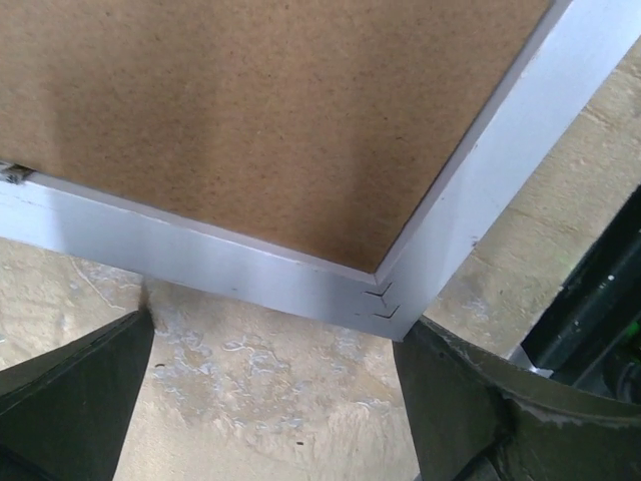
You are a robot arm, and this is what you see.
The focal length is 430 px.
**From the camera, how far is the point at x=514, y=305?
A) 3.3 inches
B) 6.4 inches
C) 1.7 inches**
B)

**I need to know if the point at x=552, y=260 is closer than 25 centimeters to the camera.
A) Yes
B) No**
A)

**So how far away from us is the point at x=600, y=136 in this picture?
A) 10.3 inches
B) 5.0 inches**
B)

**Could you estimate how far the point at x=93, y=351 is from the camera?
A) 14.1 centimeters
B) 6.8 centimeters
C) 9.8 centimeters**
C)

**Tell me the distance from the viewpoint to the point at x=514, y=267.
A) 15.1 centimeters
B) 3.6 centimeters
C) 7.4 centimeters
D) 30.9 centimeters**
A)

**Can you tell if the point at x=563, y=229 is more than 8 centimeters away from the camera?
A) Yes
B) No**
A)

